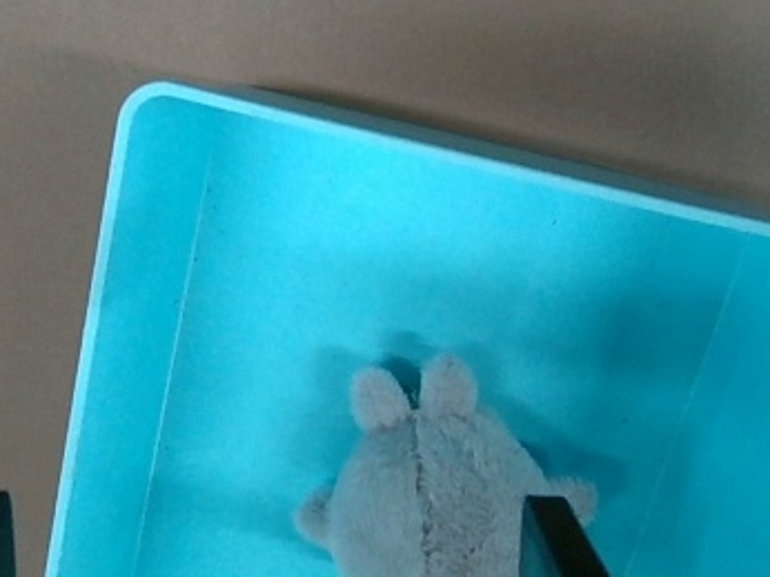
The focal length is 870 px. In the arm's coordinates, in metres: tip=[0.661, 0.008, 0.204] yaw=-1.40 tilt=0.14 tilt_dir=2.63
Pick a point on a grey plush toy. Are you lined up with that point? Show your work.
Grey plush toy: at (419, 520)
Going straight down, the gripper lands at: (338, 274)
Offset right in the picture ≈ 0.033 m
Offset up in the picture ≈ -0.084 m
Picture right, in the arm's axes = (cos(yaw), sin(yaw)) = (cos(-1.40), sin(-1.40)) = (0.170, -0.985)
Picture up, in the arm's axes = (-sin(yaw), cos(yaw)) = (0.985, 0.170)
Move = offset right × picture right + offset up × picture up = 0.033 × (0.170, -0.985) + (-0.084) × (0.985, 0.170) = (-0.077, -0.047) m
New position = tip + move = (0.661, 0.008) + (-0.077, -0.047) = (0.584, -0.039) m
Distance to move = √((-0.077)² + (-0.047)²) = 0.090 m
Lined up (within 0.02 m)? 0.090 ≥ 0.02, so no
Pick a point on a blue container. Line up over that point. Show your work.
Blue container: at (686, 355)
Going straight down, the gripper lands at: (338, 274)
Offset right in the picture ≈ 0.144 m
Offset up in the picture ≈ -0.034 m
Picture right, in the arm's axes = (cos(yaw), sin(yaw)) = (cos(-1.40), sin(-1.40)) = (0.170, -0.985)
Picture up, in the arm's axes = (-sin(yaw), cos(yaw)) = (0.985, 0.170)
Move = offset right × picture right + offset up × picture up = 0.144 × (0.170, -0.985) + (-0.034) × (0.985, 0.170) = (-0.009, -0.148) m
New position = tip + move = (0.661, 0.008) + (-0.009, -0.148) = (0.652, -0.140) m
Distance to move = √((-0.009)² + (-0.148)²) = 0.148 m
Lined up to begin with (within 0.02 m)? 0.148 ≥ 0.02, so no
